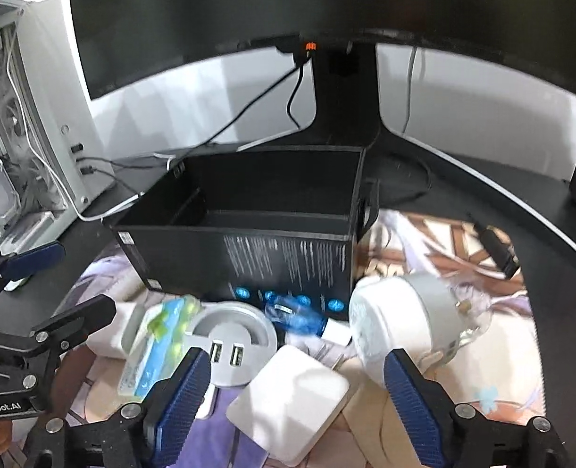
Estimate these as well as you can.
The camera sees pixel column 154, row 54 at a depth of 0.250 metres.
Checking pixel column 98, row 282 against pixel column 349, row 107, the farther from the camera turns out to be pixel column 349, row 107.
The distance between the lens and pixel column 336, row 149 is 0.234 metres.
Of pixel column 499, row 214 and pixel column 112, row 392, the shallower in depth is pixel column 112, row 392.
